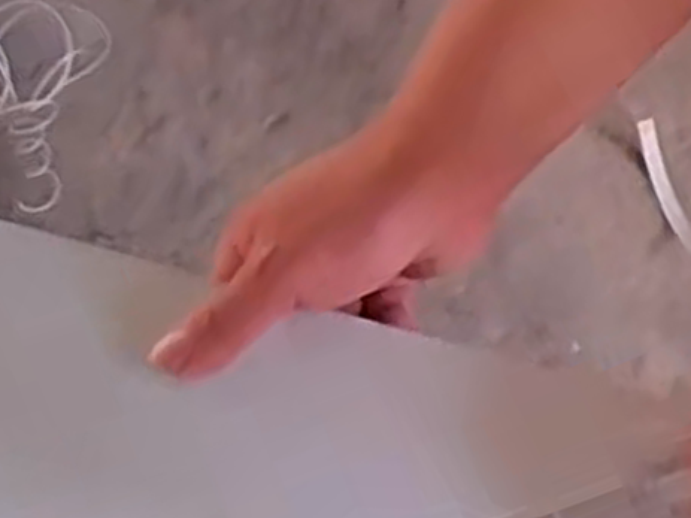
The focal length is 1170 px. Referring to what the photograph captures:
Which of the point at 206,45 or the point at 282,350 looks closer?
the point at 282,350

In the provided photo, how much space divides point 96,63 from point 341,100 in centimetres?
34.8

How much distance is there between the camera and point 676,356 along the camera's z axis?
4.655ft

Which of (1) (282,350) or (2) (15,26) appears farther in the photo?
(2) (15,26)

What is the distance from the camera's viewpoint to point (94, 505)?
0.446m

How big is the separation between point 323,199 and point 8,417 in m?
0.210

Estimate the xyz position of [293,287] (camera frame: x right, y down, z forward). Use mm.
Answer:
(-20, 11, 437)

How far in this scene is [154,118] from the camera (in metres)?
1.610

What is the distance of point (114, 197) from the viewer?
1.547 metres

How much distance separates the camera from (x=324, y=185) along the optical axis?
0.437 metres

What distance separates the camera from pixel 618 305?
4.725ft

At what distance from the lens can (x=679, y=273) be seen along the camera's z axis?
4.795 feet

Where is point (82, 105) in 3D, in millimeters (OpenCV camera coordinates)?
(-363, -213, 1603)

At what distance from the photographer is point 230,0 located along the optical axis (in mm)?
1729

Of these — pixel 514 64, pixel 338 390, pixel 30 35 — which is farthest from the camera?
pixel 30 35

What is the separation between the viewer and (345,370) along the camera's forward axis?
46.0 cm

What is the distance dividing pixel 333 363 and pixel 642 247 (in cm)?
108.1

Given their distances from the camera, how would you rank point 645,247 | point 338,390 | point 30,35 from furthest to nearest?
point 30,35 > point 645,247 > point 338,390

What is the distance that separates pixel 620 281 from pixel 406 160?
106.9 centimetres

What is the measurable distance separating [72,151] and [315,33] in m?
0.402

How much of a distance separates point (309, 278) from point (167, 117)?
1.218 m

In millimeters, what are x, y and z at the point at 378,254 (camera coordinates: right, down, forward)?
(12, -2, 439)
